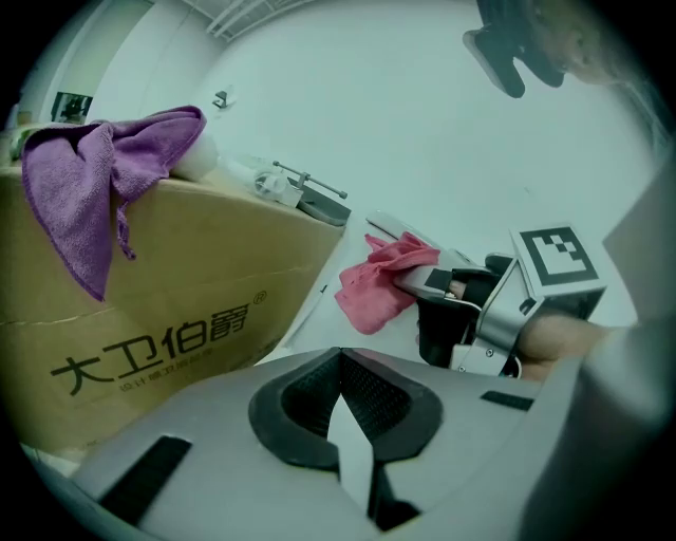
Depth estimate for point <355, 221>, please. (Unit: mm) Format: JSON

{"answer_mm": 462}

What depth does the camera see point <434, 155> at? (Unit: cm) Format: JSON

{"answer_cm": 35.3}

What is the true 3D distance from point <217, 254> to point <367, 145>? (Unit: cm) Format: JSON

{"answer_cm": 50.2}

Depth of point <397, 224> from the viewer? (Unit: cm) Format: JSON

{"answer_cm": 21.6}

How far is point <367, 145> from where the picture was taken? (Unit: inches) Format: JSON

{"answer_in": 16.6}

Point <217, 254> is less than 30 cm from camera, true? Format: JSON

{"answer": true}

